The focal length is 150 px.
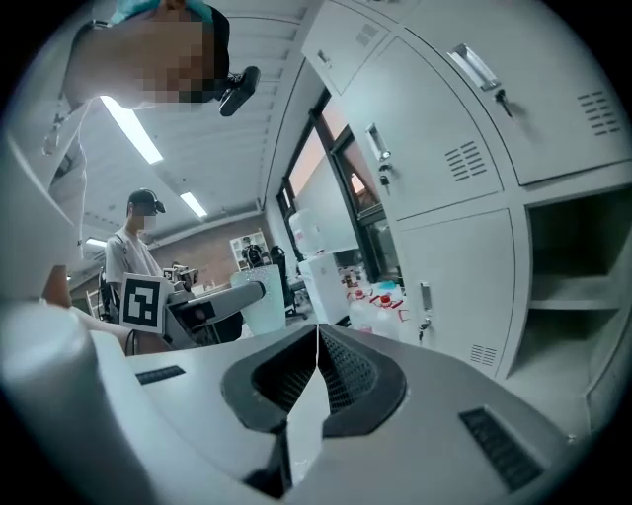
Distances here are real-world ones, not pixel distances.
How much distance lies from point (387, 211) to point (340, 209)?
143.9cm

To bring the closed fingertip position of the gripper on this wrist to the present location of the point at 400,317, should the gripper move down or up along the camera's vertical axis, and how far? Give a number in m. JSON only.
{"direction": "down", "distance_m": 0.300}

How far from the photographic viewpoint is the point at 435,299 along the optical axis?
0.32m

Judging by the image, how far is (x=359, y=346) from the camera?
0.07 metres

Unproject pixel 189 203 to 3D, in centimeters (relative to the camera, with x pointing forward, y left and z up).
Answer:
(233.5, 250.5, 96.3)

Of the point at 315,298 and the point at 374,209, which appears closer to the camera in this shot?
the point at 374,209

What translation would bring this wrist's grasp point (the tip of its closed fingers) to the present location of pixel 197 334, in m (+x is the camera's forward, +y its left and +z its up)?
(0.032, 0.136, -0.046)

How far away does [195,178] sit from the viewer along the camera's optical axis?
2.15 metres

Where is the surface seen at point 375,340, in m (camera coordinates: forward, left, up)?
(0.078, -0.035, -0.052)

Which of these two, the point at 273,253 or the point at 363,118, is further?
the point at 273,253

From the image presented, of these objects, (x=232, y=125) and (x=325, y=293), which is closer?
(x=325, y=293)

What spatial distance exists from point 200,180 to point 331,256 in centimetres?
289.6

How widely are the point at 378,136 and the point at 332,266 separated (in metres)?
1.19

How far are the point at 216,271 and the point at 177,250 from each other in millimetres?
1387

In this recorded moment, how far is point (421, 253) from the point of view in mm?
335

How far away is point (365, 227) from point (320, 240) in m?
0.50

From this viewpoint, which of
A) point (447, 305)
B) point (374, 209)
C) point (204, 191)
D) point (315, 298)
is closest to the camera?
point (447, 305)

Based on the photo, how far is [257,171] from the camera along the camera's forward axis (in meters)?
2.80

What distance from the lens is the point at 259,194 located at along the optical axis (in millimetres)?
3807

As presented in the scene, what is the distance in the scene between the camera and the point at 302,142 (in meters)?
1.97

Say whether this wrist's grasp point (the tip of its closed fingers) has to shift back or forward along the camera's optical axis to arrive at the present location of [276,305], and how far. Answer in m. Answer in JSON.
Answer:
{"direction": "forward", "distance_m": 0.098}

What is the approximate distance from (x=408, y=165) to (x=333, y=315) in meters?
1.36

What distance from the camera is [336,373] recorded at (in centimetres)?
7.9

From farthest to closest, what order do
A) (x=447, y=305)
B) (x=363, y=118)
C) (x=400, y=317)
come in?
1. (x=400, y=317)
2. (x=363, y=118)
3. (x=447, y=305)

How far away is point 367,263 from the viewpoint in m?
1.51

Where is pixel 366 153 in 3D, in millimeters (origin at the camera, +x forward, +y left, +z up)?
(375, -145, 288)

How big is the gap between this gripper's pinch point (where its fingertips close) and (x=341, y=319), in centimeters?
145.6
